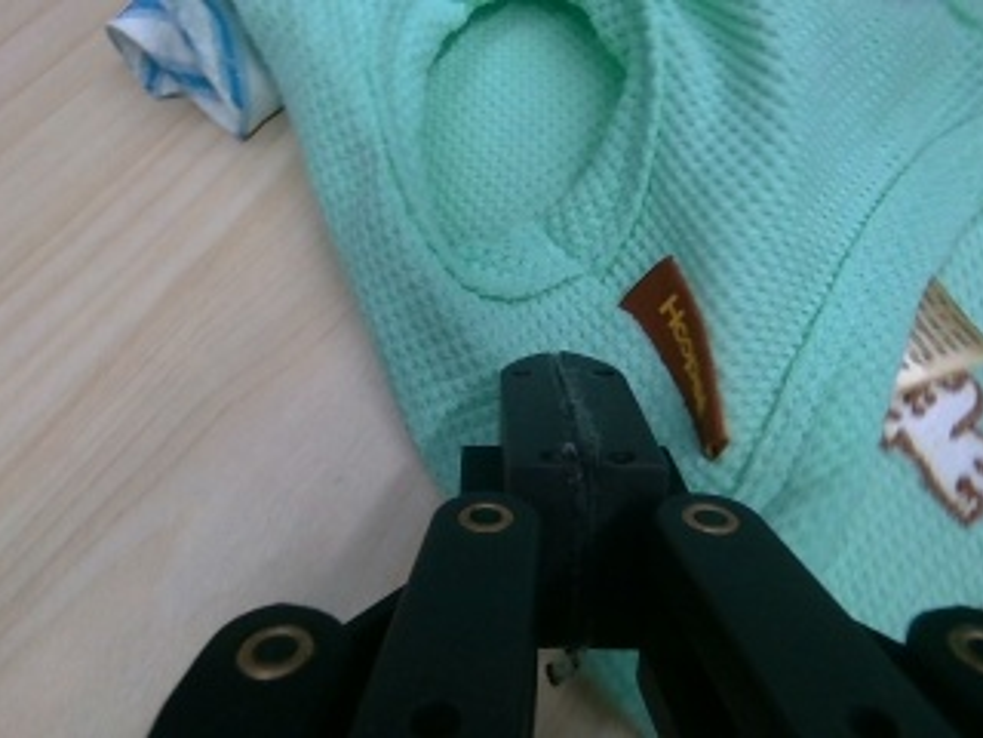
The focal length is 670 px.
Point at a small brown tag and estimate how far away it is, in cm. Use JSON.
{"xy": [680, 349], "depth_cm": 9.8}
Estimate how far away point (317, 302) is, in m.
0.126
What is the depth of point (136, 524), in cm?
11.4
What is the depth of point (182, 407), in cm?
12.0
